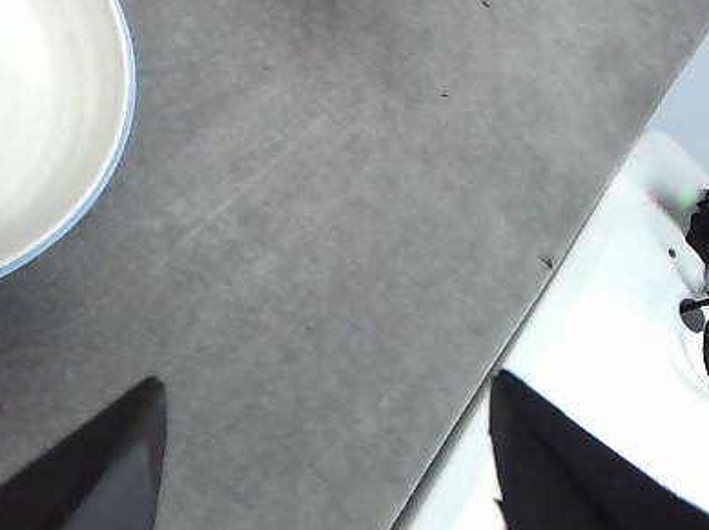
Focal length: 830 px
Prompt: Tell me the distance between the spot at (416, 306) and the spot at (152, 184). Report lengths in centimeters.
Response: 13.6

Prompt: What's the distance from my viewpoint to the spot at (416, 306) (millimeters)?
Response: 395

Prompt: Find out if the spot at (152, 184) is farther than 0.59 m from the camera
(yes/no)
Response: no

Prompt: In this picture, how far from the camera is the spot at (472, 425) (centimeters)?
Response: 39.1

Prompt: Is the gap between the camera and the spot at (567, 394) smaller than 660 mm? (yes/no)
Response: yes

